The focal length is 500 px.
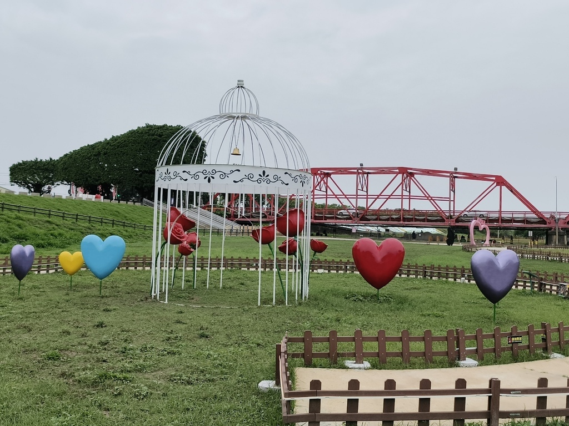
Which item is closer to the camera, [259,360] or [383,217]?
[259,360]

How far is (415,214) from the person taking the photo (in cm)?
5366

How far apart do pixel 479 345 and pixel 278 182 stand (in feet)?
22.4

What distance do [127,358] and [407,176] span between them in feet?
158

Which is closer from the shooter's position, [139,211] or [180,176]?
[180,176]

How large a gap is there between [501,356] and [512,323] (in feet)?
11.3

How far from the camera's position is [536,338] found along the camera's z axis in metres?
10.1

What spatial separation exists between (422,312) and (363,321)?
214 centimetres

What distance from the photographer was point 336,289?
1683 centimetres

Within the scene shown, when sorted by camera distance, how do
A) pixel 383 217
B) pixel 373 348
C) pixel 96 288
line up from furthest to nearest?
pixel 383 217 > pixel 96 288 > pixel 373 348

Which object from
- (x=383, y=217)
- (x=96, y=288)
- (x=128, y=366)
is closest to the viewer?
(x=128, y=366)

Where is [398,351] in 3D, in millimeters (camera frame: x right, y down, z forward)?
(1923, 2346, 8523)

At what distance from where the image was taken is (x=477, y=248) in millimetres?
39531

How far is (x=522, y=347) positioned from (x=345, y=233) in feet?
202

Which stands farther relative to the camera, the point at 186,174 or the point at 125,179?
the point at 125,179

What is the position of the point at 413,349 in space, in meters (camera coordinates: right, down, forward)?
(2.37, 2.51, 9.27)

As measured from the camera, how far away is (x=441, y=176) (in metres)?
55.4

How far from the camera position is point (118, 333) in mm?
9953

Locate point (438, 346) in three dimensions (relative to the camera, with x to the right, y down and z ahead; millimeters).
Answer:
(2932, 2541, 9578)

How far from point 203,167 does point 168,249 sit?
108 inches

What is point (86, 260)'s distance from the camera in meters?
14.6

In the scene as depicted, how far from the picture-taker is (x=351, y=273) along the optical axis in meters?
23.0

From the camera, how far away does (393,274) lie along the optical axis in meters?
14.0
